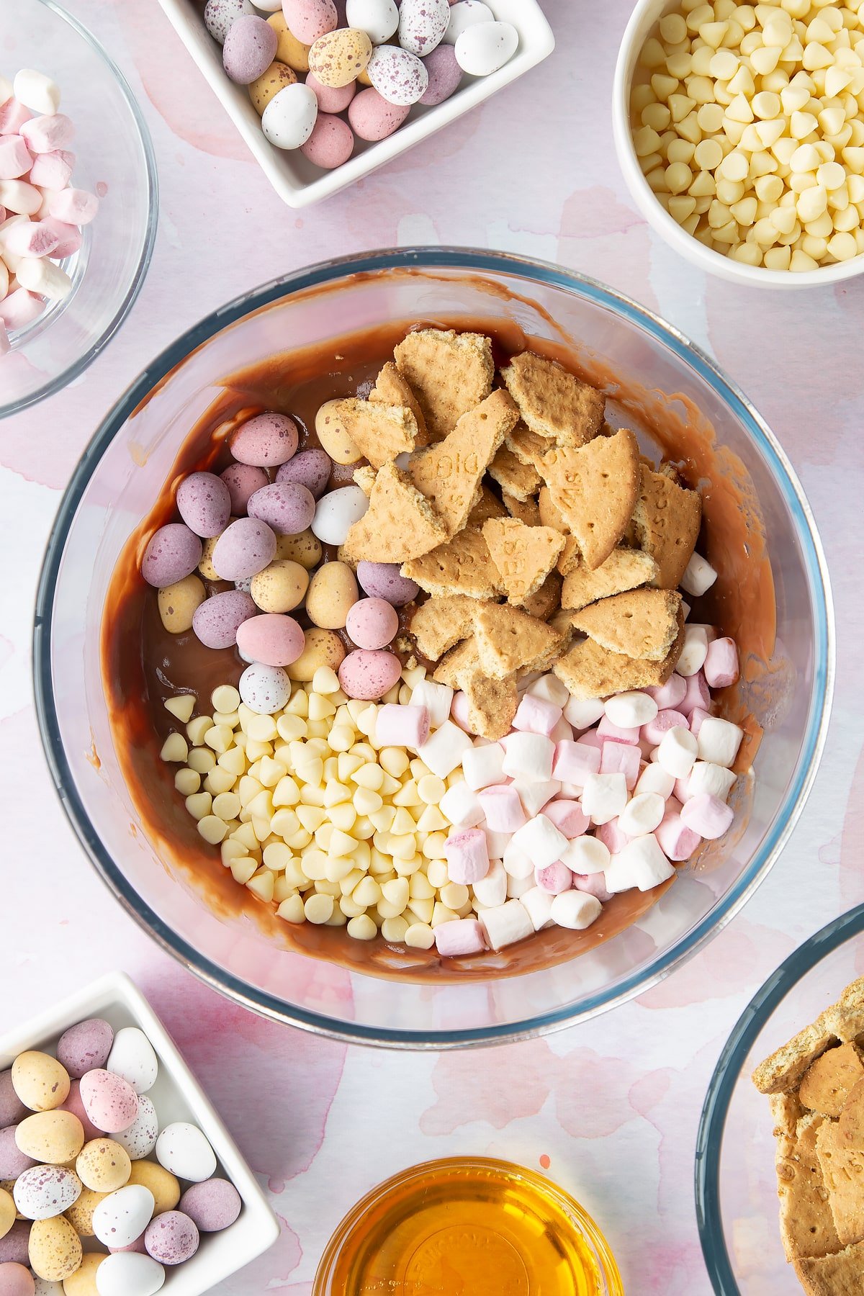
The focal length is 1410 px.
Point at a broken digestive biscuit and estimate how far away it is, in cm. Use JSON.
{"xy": [595, 492], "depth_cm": 45.2}
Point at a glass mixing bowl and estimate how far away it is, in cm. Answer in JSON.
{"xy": [604, 358], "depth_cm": 47.4}
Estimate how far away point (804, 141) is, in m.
0.47
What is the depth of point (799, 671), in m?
0.45
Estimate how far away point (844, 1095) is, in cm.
46.2
